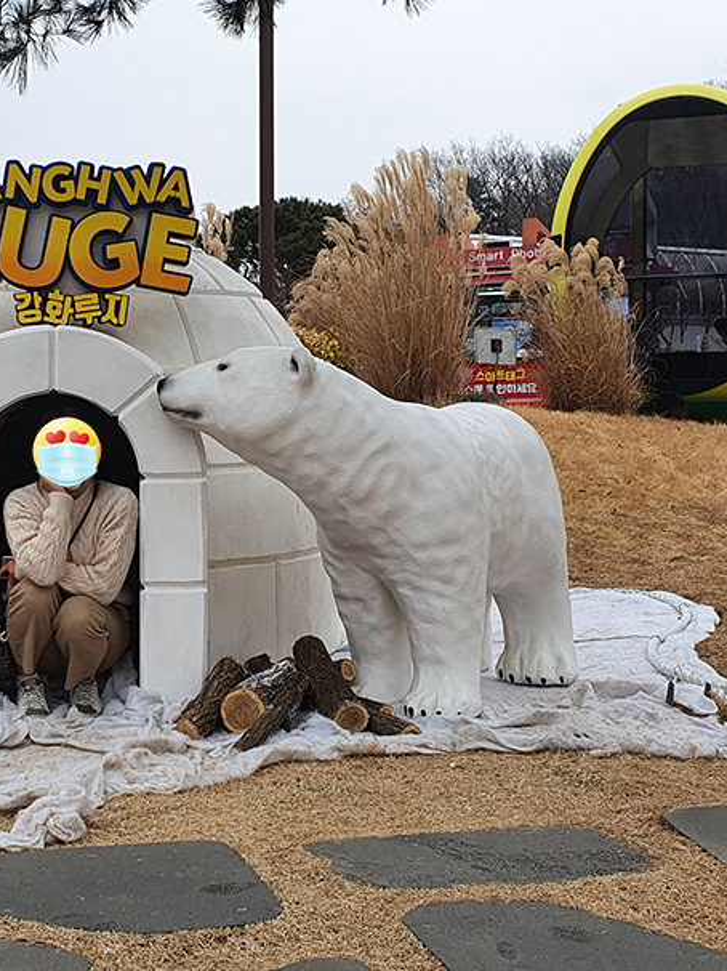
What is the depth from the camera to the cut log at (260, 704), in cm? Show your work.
Opposite edges: (227, 728), (306, 678)
Real size across the view ≈ 30.8 cm
Size in the image = √((306 − 227)² + (728 − 678)²) = 93 px
Focal length ≈ 1370 px
Distance from the camera = focal length × real size / size in the image = 1370 × 30.8 / 93 = 453.7 cm
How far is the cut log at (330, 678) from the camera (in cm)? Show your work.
Opposite edges: (297, 639), (358, 732)
Real size across the view ≈ 37.6 cm
Size in the image = √((358 − 297)² + (732 − 639)²) = 111 px
Distance from the camera = focal length × real size / size in the image = 1370 × 37.6 / 111 = 464.1 cm
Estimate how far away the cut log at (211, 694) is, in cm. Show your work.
Opposite edges: (241, 663), (188, 737)
Real size across the view ≈ 29.8 cm
Size in the image = √((241 − 188)² + (737 − 663)²) = 91 px
Distance from the camera = focal length × real size / size in the image = 1370 × 29.8 / 91 = 448.6 cm
